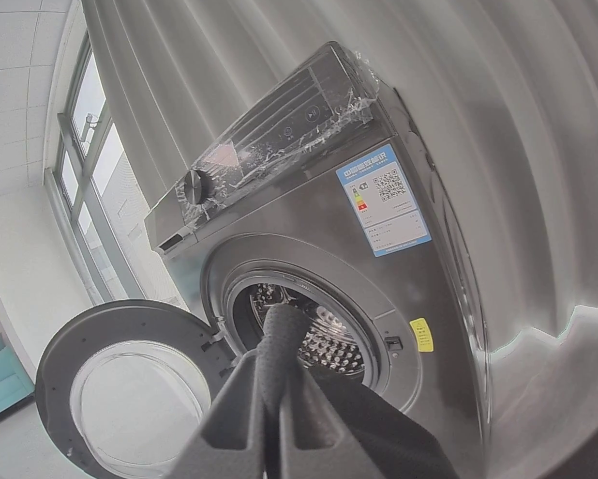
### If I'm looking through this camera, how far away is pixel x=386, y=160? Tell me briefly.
That's 24.2 cm.

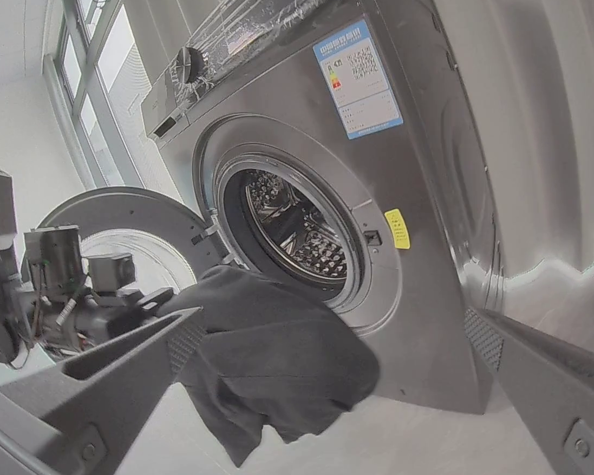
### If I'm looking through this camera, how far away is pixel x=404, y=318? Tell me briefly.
That's 40.9 cm.

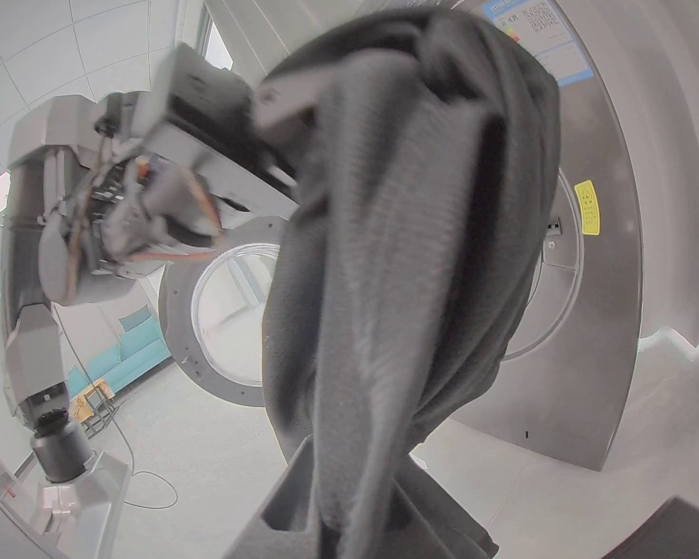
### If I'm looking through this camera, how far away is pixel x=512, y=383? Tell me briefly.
That's 35.4 cm.

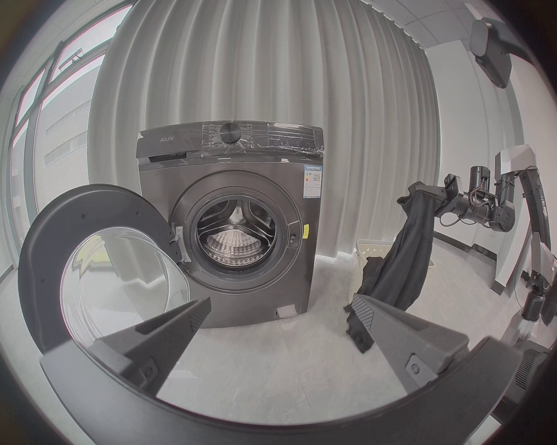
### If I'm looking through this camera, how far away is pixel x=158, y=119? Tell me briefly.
That's 56.5 cm.

